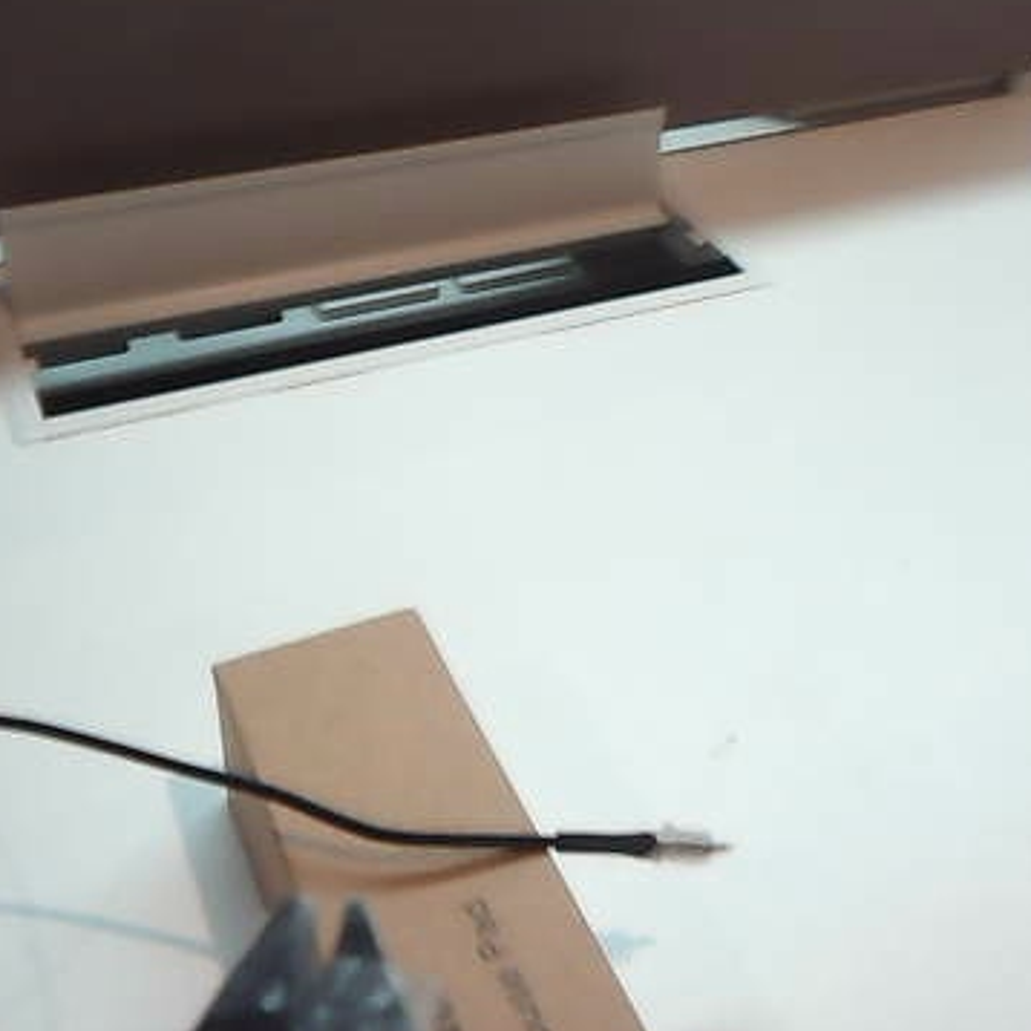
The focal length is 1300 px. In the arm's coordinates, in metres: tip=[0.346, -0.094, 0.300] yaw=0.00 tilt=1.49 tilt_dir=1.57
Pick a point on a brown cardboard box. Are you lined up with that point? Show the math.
Brown cardboard box: pixel (352, 715)
Spot straight below the gripper: below the picture
Error right in the picture ≈ -0.022 m
Error up in the picture ≈ 0.209 m
Picture right, in the arm's axes = (cos(yaw), sin(yaw)) = (cos(0.00), sin(0.00)) = (1.000, 0.000)
Picture up, in the arm's axes = (-sin(yaw), cos(yaw)) = (0.000, 1.000)
Move = error right * picture right + error up * picture up = -0.022 * (1.000, 0.000) + 0.209 * (0.000, 1.000) = (-0.022, 0.209) m
New position = tip + move = (0.346, -0.094) + (-0.022, 0.209) = (0.324, 0.115) m
Distance to move = sqrt((-0.022)^2 + 0.209^2) = 0.210 m
Lined up (within 0.02 m)? 0.210 >= 0.02, so no
